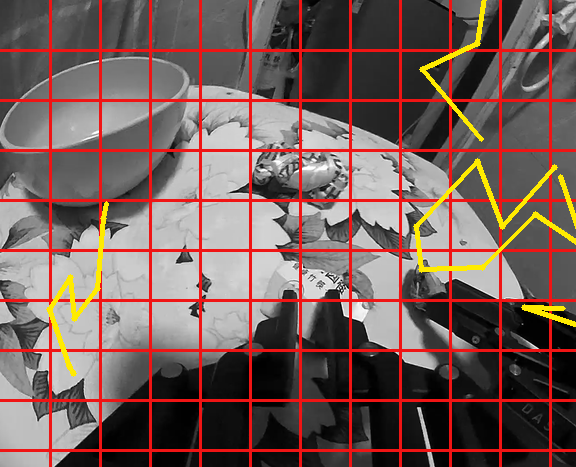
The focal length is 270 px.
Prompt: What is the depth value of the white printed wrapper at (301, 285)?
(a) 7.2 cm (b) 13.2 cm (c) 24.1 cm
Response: b

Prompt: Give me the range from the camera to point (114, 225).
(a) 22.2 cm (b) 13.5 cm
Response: b

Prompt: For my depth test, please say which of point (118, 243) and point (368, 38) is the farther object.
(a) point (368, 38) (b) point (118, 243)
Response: a

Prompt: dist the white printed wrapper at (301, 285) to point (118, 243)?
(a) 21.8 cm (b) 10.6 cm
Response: b

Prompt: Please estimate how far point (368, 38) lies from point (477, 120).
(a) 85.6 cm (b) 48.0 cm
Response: b

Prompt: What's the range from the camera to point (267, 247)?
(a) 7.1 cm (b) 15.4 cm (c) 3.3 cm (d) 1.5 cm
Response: b

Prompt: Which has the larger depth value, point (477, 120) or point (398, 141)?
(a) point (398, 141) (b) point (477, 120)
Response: a

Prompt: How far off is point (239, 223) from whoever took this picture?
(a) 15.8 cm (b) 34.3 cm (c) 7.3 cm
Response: a

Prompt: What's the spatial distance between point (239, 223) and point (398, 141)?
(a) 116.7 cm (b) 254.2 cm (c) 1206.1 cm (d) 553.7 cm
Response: a

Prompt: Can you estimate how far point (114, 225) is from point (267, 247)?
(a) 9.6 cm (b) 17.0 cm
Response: a

